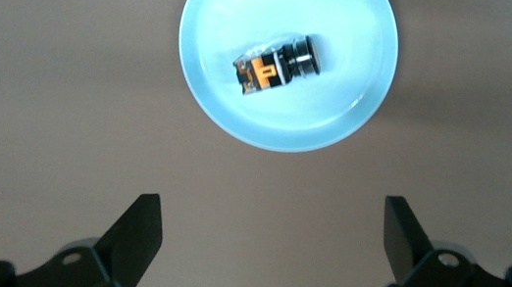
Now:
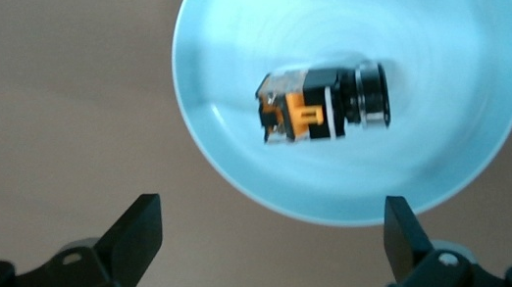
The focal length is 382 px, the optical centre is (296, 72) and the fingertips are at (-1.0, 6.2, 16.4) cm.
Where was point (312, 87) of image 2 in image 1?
[266, 54]
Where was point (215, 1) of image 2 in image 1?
[202, 11]
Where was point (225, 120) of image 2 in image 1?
[218, 91]
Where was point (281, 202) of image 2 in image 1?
[261, 139]
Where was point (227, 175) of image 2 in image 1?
[221, 125]
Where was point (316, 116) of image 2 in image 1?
[271, 71]
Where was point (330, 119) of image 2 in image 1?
[279, 71]
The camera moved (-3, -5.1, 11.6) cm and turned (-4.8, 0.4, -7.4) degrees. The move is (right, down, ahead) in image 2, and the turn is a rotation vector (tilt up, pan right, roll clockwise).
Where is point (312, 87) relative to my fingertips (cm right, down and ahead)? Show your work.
Match in image 1: (266, 54)
Lens distortion: small
With the camera's turn undone = (266, 54) rotated by (4.8, -0.4, 7.4) degrees = (268, 18)
Disparity in y = 18 - 87 = -69 px
Pixels from centre = 18 - 72 = -54 px
Depth = (focal length * move down - pixels from centre * move ahead) / disparity = (382 * (-5.1) - (-54) * 11.6) / (-69) = (-1948.2 - (-626.4)) / (-69) = -1321.8 / (-69) = 19.2 cm
Right of the camera = (x - centre x) * depth / focal length = (312 - 296) * 19.2 / 382 = 0.8 cm
Down from the camera = (y - centre y) * depth / focal length = (87 - 72) * 19.2 / 382 = 0.8 cm
Offset = (right, down, depth) - fingertips = (0.8, 0.8, 19.2) - (-1.0, 6.2, 16.4) = (1.8, -5.4, 2.8) cm
Is that point where the fingertips would close? no
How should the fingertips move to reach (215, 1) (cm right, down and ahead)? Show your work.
Match in image 1: (202, 11)
Lens distortion: small
With the camera's turn undone = (202, 11) rotated by (4.8, -0.4, 7.4) degrees = (208, -35)
Disparity in y = -35 - 1 = -36 px
Pixels from centre = -35 - 72 = -107 px
Depth = (focal length * move down - pixels from centre * move ahead) / disparity = (382 * (-5.1) - (-107) * 11.6) / (-36) = (-1948.2 - (-1241.2)) / (-36) = -707 / (-36) = 19.6 cm
Right of the camera = (x - centre x) * depth / focal length = (215 - 296) * 19.6 / 382 = -4.2 cm
Down from the camera = (y - centre y) * depth / focal length = (1 - 72) * 19.6 / 382 = -3.6 cm
Offset = (right, down, depth) - fingertips = (-4.2, -3.6, 19.6) - (-1.0, 6.2, 16.4) = (-3.2, -9.8, 3.2) cm
Is that point where the fingertips would close? no
